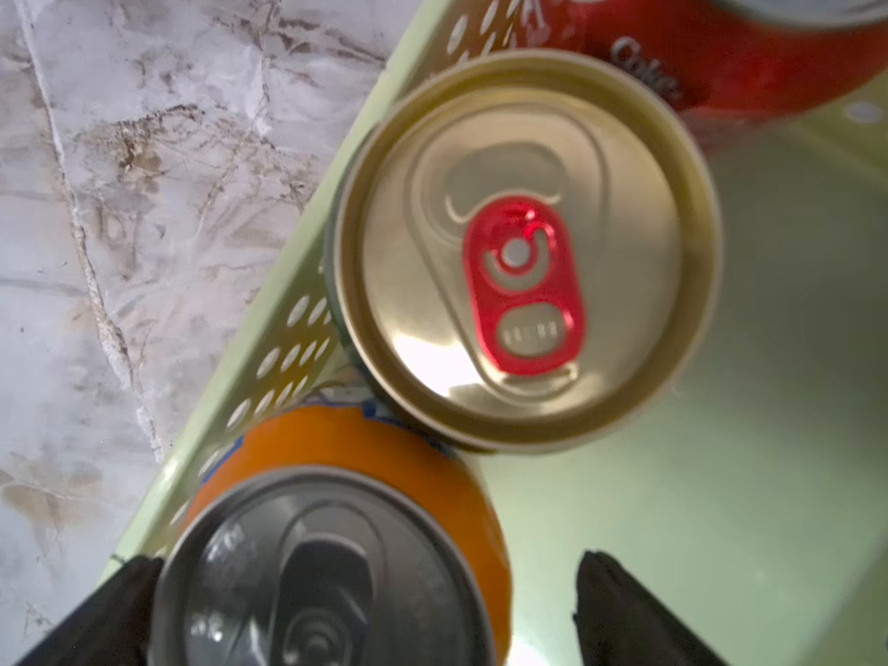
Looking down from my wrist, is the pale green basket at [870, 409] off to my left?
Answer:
No
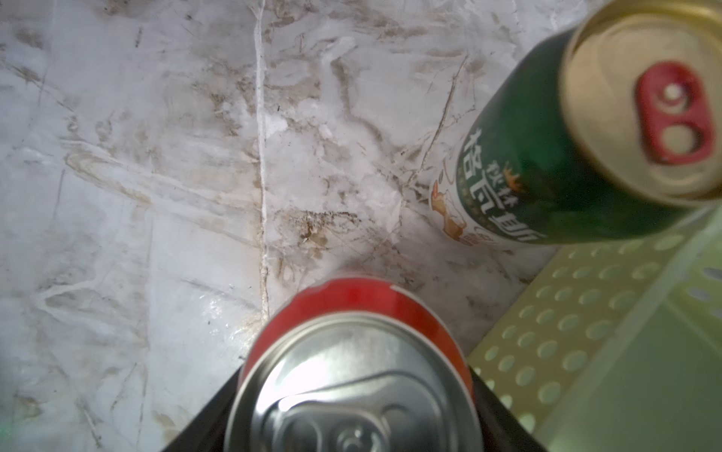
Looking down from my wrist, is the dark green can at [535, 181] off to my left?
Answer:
No
